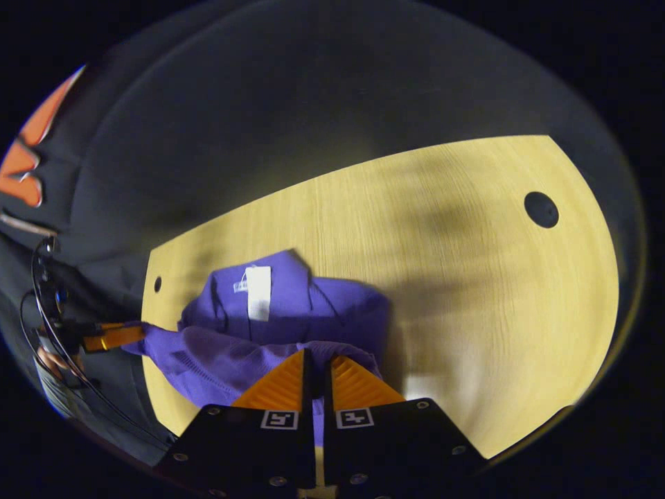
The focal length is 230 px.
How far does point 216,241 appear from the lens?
0.40 meters

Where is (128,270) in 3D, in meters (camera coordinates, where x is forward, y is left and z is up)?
(0.595, 0.803, -0.090)

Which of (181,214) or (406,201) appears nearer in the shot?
(406,201)

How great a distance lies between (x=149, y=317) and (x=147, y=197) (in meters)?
0.47

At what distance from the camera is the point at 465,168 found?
24.7 cm

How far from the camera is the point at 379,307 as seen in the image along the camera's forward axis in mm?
228

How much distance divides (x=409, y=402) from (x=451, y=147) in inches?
13.47

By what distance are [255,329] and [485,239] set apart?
1.087 feet

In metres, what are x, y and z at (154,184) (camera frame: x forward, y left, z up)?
(0.225, 0.248, 0.108)

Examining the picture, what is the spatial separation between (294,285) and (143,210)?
1.033ft

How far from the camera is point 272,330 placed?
10.76 inches

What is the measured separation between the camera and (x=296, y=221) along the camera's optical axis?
0.33 metres

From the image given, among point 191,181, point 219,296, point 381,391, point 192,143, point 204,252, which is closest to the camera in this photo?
point 381,391

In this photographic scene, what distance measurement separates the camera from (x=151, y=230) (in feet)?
1.24

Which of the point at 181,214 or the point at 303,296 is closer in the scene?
the point at 303,296

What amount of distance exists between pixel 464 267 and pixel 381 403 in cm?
19.3

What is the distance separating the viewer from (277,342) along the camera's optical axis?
0.26 meters

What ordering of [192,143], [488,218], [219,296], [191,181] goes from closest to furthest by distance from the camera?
[192,143] → [488,218] → [191,181] → [219,296]

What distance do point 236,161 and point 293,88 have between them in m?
0.14

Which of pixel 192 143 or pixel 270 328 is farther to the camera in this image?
pixel 270 328

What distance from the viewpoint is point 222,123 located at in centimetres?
16.4

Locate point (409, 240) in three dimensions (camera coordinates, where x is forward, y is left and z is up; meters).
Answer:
(0.251, -0.092, 0.013)

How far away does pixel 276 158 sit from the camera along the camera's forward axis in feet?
0.83
